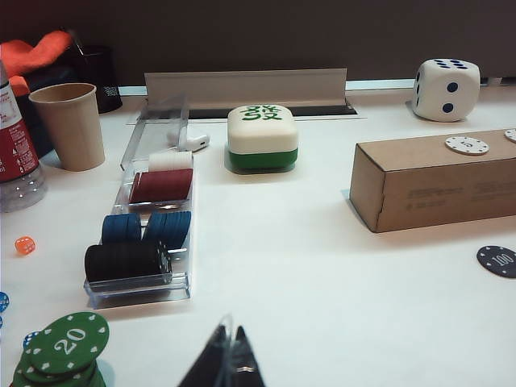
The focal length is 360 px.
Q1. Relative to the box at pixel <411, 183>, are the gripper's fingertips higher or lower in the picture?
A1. Lower.

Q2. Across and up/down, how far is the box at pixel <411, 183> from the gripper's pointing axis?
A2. 140 mm to the right, then 73 mm down.

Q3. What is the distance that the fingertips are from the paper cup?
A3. Approx. 414 mm.

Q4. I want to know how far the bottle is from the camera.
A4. Approx. 385 mm.

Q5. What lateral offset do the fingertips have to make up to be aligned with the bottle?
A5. 247 mm to the left.

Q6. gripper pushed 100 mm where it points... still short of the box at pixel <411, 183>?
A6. Yes.

